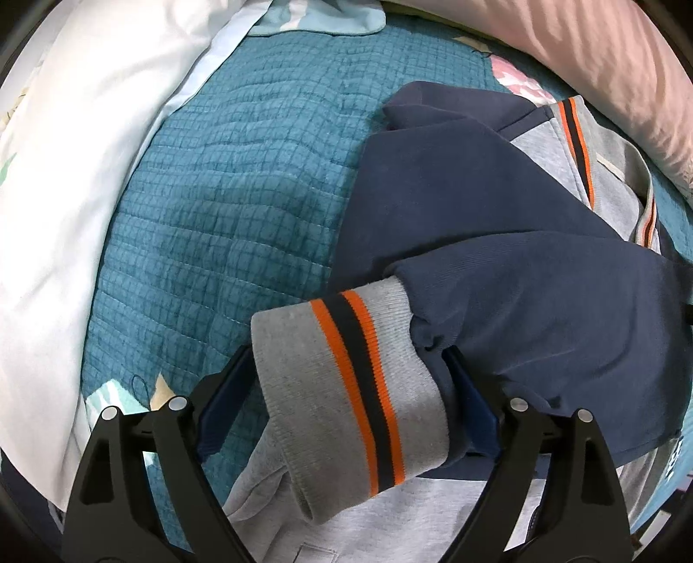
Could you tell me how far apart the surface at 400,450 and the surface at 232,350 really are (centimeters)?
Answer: 8.4 centimeters
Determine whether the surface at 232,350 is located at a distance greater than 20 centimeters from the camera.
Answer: No
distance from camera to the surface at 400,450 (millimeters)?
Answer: 74 millimeters
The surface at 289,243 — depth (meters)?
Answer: 0.121 meters
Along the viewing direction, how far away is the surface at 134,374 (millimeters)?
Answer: 113 millimeters
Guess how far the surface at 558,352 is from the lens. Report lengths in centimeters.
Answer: 9.7 centimeters
